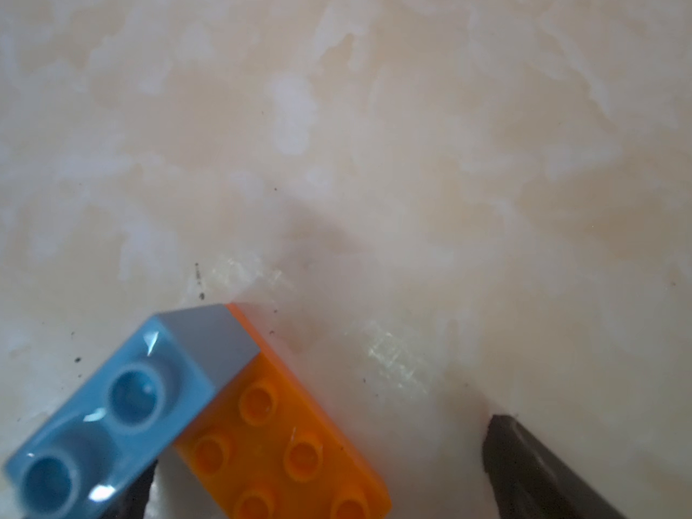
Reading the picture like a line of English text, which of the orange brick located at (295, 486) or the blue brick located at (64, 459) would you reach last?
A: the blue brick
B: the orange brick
B

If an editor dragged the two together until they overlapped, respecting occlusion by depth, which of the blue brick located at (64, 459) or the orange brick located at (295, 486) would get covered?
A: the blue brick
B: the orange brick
B

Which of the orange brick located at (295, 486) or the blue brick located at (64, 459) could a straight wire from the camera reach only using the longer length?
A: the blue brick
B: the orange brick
B

